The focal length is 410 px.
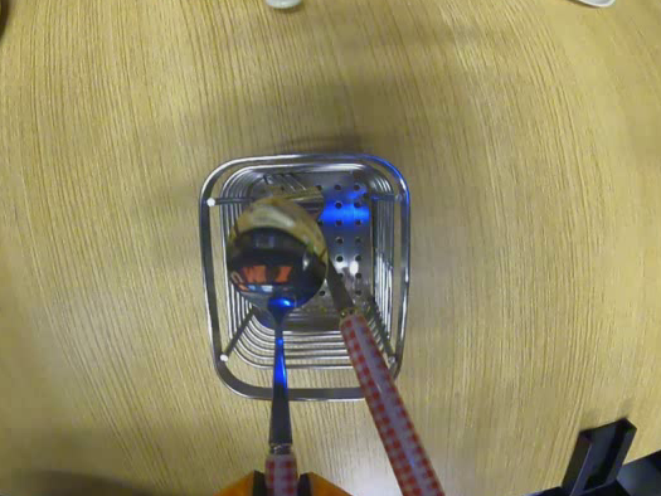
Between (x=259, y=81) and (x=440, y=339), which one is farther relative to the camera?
(x=440, y=339)

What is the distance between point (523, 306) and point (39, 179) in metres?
0.35

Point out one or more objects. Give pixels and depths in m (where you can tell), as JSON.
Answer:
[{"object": "steel spoon", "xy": [278, 348]}, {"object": "checked-handled fork", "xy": [393, 423]}, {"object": "wire cutlery holder", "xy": [223, 348]}, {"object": "round wooden table", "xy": [538, 222], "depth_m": 0.249}]

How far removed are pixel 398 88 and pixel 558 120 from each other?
0.11 meters

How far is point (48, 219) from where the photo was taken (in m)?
0.25

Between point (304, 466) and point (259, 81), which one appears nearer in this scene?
point (259, 81)

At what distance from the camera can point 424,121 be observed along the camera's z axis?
0.24m

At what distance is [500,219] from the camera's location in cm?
24.9

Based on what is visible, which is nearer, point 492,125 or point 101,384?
point 492,125

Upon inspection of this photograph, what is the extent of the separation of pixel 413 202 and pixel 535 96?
124 mm

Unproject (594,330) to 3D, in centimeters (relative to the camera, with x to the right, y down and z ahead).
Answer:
(20.3, 6.0, 26.1)

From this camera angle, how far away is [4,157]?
23.9cm

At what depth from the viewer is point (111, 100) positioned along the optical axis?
0.23 m

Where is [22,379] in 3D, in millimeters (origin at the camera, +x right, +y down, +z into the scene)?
(-270, 122, 270)

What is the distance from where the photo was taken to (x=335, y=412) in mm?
268

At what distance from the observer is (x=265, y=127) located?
24.0 centimetres

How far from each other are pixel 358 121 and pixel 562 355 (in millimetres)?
234

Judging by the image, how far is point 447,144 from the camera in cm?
24.1
